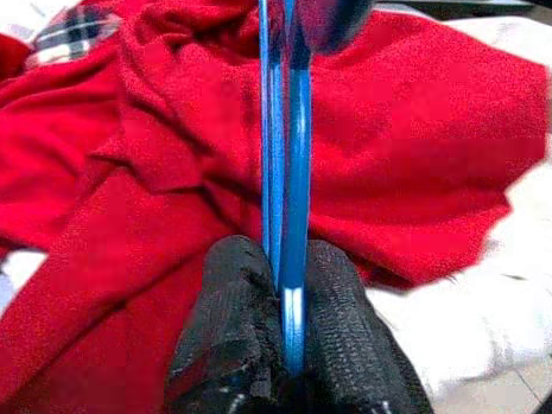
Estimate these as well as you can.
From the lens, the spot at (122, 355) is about twenty-one centimetres away.
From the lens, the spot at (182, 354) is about six centimetres away.
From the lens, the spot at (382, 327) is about seven centimetres away.
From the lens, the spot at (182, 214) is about twenty-two centimetres away.
